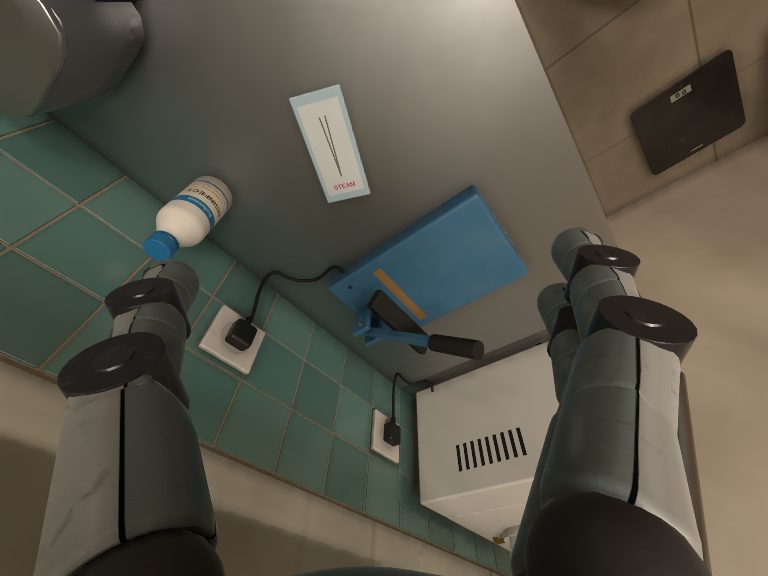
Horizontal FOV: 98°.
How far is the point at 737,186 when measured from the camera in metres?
1.186

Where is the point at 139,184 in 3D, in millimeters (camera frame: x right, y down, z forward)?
(-382, -162, 522)

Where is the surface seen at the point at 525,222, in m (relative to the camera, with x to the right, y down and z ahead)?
(0.228, -0.105, 0.537)

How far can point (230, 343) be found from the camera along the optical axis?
497 millimetres

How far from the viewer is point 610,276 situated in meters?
0.086

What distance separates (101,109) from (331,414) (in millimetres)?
581

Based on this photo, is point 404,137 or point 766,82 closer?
point 404,137

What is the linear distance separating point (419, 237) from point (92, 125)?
1.605 feet

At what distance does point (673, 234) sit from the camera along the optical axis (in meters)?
1.226

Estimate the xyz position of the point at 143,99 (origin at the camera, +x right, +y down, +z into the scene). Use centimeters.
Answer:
(-31.9, -25.0, 44.3)

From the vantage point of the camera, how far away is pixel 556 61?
111.8 cm

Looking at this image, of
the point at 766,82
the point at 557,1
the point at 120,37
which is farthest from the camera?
the point at 766,82

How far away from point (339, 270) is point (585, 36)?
3.804 feet

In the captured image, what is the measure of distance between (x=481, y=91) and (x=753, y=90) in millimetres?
1426

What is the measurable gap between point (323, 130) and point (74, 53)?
0.823ft

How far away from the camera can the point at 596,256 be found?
9.7 cm

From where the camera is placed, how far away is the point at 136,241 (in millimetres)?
475

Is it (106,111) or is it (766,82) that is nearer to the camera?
(106,111)

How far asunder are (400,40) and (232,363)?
1.579ft

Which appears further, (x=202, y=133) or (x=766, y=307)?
(x=766, y=307)

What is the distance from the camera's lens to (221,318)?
514 mm

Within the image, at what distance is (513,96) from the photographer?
1.389 ft

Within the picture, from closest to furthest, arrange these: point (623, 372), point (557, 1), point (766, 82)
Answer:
point (623, 372) → point (557, 1) → point (766, 82)
